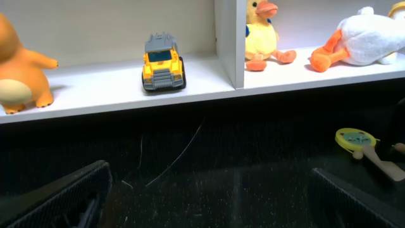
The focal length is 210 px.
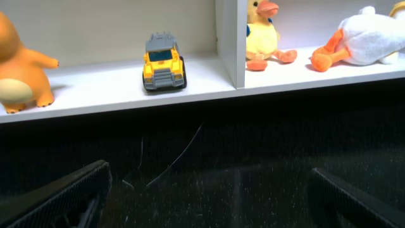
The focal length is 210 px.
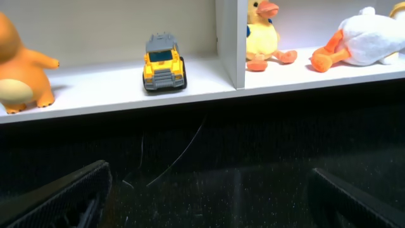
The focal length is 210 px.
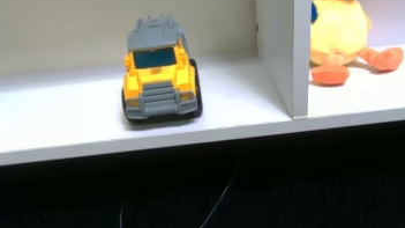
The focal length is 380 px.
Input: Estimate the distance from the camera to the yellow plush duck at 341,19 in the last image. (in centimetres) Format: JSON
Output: {"answer_cm": 34.1}
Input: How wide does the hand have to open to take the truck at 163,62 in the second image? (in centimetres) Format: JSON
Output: {"answer_cm": 5.4}
